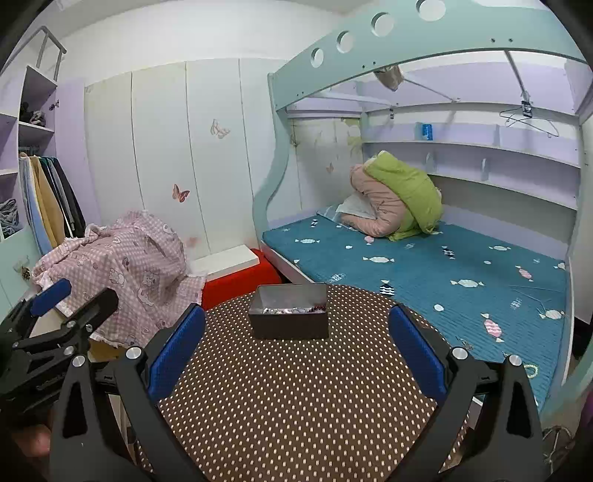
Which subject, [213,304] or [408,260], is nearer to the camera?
[408,260]

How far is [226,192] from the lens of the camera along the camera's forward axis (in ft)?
5.131

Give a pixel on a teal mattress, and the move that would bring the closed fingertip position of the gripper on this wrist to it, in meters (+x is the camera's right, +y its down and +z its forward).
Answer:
(445, 260), offset (0.814, 0.065, 0.929)

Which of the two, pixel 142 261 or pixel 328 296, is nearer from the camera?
pixel 328 296

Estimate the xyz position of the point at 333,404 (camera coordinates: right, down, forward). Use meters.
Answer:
(0.053, 0.236, 0.268)

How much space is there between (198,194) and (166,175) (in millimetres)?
268

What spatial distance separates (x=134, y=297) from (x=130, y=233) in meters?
0.349

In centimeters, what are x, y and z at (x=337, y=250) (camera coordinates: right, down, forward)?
(24.9, 5.5, 135.6)

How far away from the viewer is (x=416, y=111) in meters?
1.419

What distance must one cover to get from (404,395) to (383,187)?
1315 mm

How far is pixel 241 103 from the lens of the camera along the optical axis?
1401mm

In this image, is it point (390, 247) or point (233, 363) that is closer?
point (233, 363)

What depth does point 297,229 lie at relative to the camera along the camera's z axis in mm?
1737

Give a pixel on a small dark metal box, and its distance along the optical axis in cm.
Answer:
(289, 321), 38.6 cm

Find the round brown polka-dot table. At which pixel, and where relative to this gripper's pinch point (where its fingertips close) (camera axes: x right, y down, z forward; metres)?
(297,393), offset (0.000, 0.196, 0.165)

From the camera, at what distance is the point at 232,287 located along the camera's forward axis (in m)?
1.394

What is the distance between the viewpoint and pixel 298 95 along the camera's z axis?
1204mm

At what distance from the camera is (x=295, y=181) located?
1795 mm

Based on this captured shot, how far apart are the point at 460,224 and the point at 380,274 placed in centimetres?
93.6

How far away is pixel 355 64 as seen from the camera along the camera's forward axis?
2.461ft
